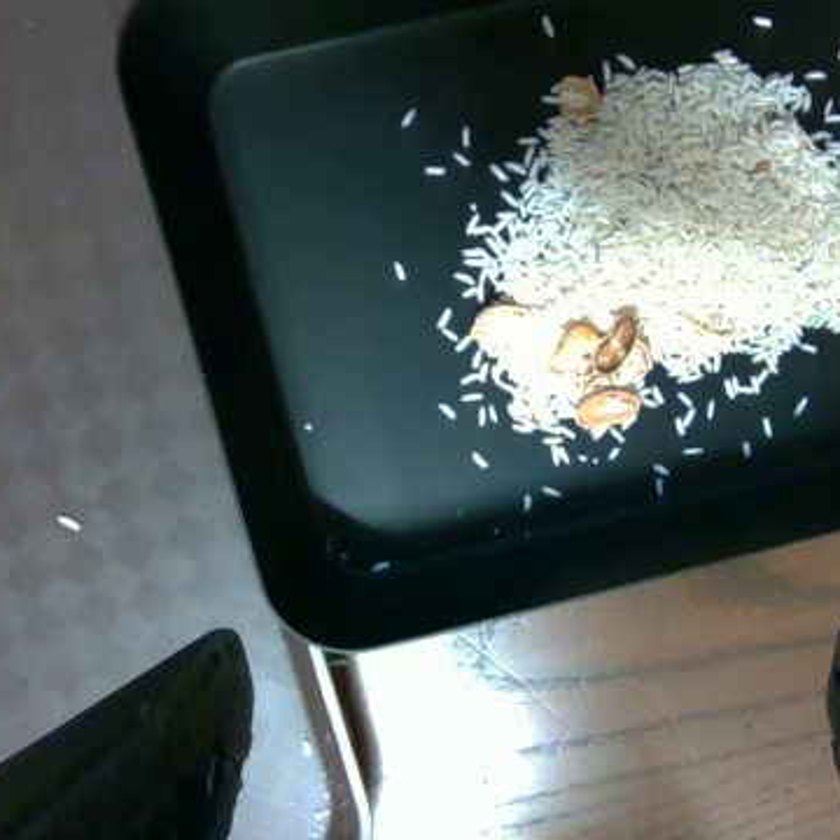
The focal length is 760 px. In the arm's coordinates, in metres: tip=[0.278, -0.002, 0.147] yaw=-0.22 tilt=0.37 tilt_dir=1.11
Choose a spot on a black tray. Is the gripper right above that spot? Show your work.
Black tray: at (269, 82)
Spot straight below the gripper: (484, 487)
Offset right in the picture ≈ -0.066 m
Offset up in the picture ≈ 0.126 m
Picture right, in the arm's axes = (cos(yaw), sin(yaw)) = (cos(-0.22), sin(-0.22)) = (0.976, -0.218)
Picture up, in the arm's axes = (-sin(yaw), cos(yaw)) = (0.218, 0.976)
Move = offset right · picture right + offset up · picture up = -0.066 · (0.976, -0.218) + 0.126 · (0.218, 0.976) = (-0.037, 0.137) m
New position = tip + move = (0.278, -0.002) + (-0.037, 0.137) = (0.241, 0.135) m
Distance to move = √((-0.037)² + 0.137²) = 0.142 m
Lined up (within 0.02 m)? 0.142 ≥ 0.02, so no
